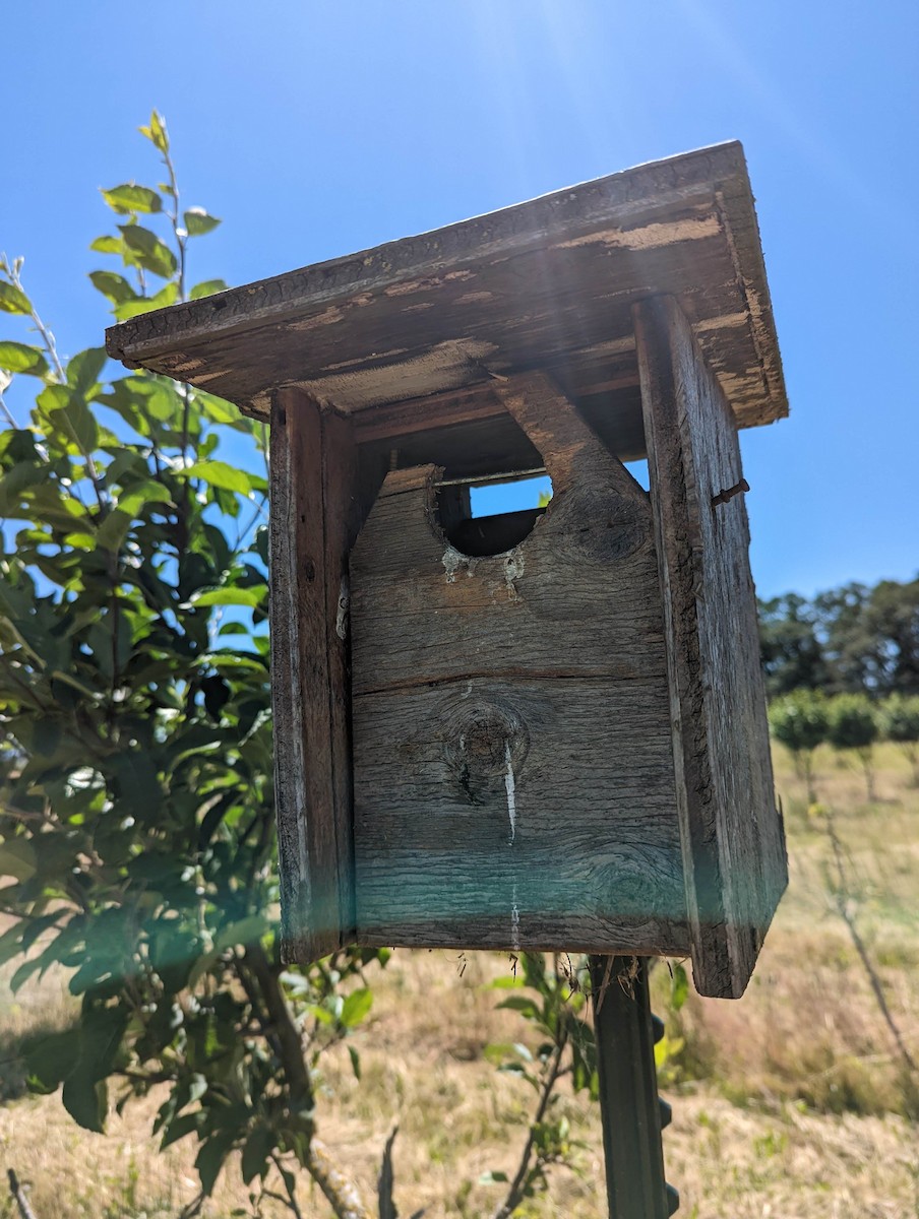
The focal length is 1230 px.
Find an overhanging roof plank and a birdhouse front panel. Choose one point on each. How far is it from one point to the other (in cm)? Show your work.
Overhanging roof plank: pixel (497, 299), depth ~ 46.4 cm
Birdhouse front panel: pixel (516, 718), depth ~ 48.1 cm
Gap across the image ~ 16.0 cm
Depth gap = 48.1 - 46.4 = 1.7 cm
Straight-line distance = sqrt(gap across the image**2 + depth gap**2) = sqrt(16.0**2 + 1.7**2) = 16.1 cm
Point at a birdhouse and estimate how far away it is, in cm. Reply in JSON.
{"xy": [530, 620], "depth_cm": 48.5}
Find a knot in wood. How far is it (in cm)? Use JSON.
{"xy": [484, 746], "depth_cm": 48.2}
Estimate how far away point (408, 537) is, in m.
0.521
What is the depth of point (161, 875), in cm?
62.5
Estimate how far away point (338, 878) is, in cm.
49.8
